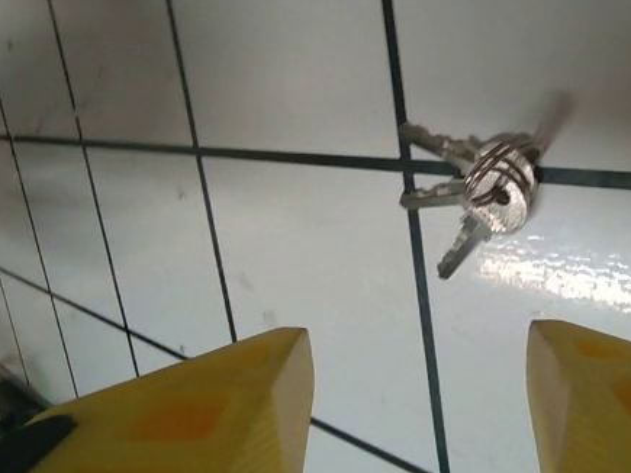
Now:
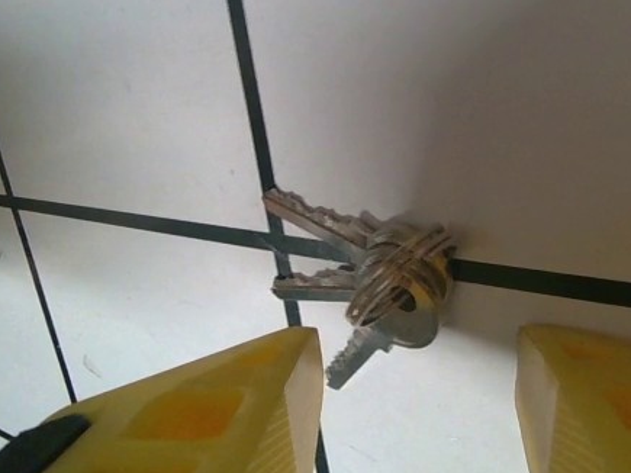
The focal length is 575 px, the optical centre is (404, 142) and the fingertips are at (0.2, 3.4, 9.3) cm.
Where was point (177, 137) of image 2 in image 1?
[333, 89]
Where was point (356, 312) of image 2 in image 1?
[463, 212]
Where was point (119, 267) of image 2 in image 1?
[278, 197]
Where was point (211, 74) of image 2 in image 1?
[363, 38]
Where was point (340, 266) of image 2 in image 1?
[452, 178]
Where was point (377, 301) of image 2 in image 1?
[481, 195]
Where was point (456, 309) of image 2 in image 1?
[540, 205]
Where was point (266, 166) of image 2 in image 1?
[400, 106]
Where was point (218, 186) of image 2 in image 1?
[362, 125]
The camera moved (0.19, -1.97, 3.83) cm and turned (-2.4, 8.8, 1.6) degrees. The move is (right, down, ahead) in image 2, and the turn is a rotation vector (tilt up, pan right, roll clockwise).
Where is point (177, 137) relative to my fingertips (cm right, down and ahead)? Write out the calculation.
In image 1: (333, 89)
Lens distortion: small
With the camera's turn undone = (333, 89) rotated by (2.4, -8.8, -1.6) degrees = (238, 66)
Disparity in y = 66 − 137 = -71 px
Pixels from centre = 66 − 142 = -76 px
Depth = (focal length × move down − pixels from centre × move ahead) ÷ disparity = (575 × (-1.97) − (-76) × 3.83) ÷ (-71) = (-1132.75 − (-291.08)) ÷ (-71) = -841.67 ÷ (-71) = 11.9 cm
Right of the camera = (x − centre x) × depth ÷ focal length = (177 − 404) × 11.9 ÷ 575 = -4.7 cm
Down from the camera = (y − centre y) × depth ÷ focal length = (137 − 142) × 11.9 ÷ 575 = -0.1 cm
Offset = (right, down, depth) − fingertips = (-4.7, -0.1, 11.9) − (0.2, 3.4, 9.3) = (-4.9, -3.5, 2.6) cm
Between the fingers? no
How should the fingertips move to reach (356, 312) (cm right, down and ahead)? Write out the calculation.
In image 1: (463, 212)
Lens distortion: small
With the camera's turn undone = (463, 212) rotated by (2.4, -8.8, -1.6) degrees = (376, 187)
Disparity in y = 187 − 312 = -125 px
Pixels from centre = 187 − 142 = 45 px
Depth = (focal length × move down − pixels from centre × move ahead) ÷ disparity = (575 × (-1.97) − 45 × 3.83) ÷ (-125) = (-1132.75 − 172.35) ÷ (-125) = -1305.1 ÷ (-125) = 10.4 cm
Right of the camera = (x − centre x) × depth ÷ focal length = (356 − 404) × 10.4 ÷ 575 = -0.9 cm
Down from the camera = (y − centre y) × depth ÷ focal length = (312 − 142) × 10.4 ÷ 575 = 3.1 cm
Offset = (right, down, depth) − fingertips = (-0.9, 3.1, 10.4) − (0.2, 3.4, 9.3) = (-1.1, -0.3, 1.1) cm
Between the fingers? maybe
